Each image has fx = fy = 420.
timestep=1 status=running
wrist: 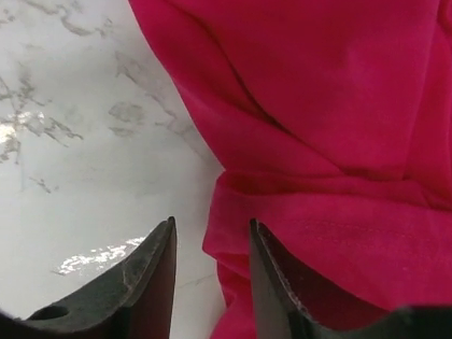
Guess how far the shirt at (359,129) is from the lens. 0.153m
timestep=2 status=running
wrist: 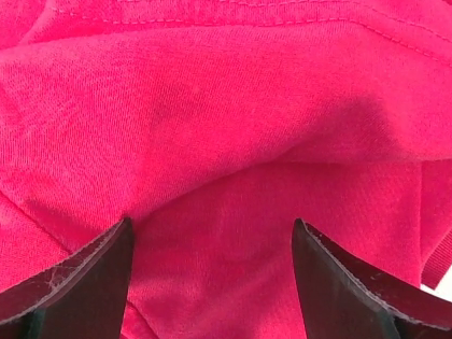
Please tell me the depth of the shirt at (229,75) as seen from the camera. 0.131m
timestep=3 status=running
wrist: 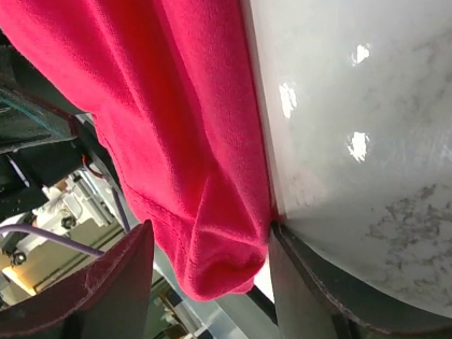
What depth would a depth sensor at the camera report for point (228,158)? 0.128m
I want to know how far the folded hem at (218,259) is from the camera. 0.162m
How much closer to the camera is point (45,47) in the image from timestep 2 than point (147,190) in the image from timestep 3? 0.047m
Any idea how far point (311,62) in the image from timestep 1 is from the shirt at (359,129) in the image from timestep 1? 0.036m
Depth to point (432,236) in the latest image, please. 0.083m
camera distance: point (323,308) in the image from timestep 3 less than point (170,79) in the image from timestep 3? Yes
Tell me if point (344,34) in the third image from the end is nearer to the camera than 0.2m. Yes
